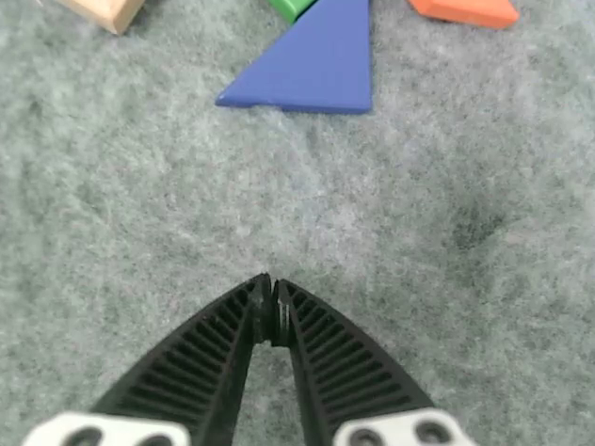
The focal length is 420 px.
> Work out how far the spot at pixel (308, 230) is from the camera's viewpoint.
approx. 137 millimetres
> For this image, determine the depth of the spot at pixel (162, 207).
approx. 130 millimetres
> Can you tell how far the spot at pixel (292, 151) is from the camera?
approx. 137 millimetres
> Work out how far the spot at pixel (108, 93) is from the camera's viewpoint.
approx. 129 millimetres
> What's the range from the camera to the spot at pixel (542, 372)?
approx. 148 millimetres
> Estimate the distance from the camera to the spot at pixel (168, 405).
approx. 82 millimetres
